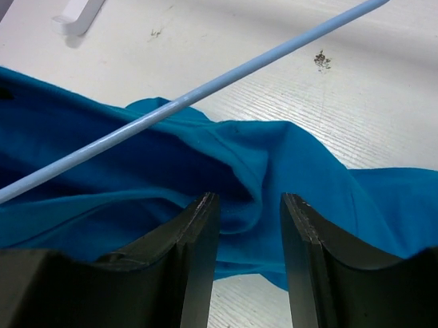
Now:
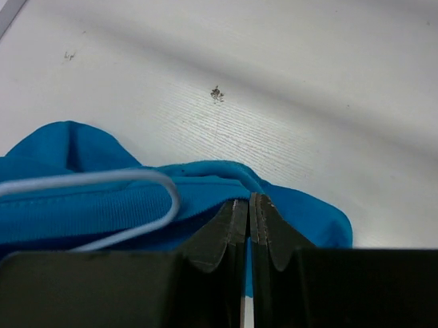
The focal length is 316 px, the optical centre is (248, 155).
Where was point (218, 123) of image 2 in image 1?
[325, 93]
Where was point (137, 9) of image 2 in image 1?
out of view
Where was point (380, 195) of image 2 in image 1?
out of view
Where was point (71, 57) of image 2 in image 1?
[158, 33]
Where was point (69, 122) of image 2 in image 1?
[159, 98]
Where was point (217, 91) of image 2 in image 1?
[321, 56]
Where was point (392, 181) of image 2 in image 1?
out of view
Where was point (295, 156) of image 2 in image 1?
[429, 129]
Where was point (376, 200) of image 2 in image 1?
out of view
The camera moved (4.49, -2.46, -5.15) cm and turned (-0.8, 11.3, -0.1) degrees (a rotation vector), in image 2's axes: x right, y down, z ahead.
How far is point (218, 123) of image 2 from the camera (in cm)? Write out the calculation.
Match in image 1: (325, 93)
Lens distortion: small
Without the rotation = (325, 93) rotated by (0.8, -11.3, 0.1) degrees = (261, 90)
Disparity in x = 261 - 218 = 43 px
Pixels from centre = 261 - 248 = 13 px
Depth = (focal length × move right - pixels from centre × move ahead) / disparity = (316 × 4.49 - 13 × (-5.15)) / 43 = (1418.84 - (-66.95)) / 43 = 1485.79 / 43 = 34.6 cm
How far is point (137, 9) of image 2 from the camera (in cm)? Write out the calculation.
Match in image 1: out of view, so can't triangulate
Depth by eye ≈ 39.0 cm
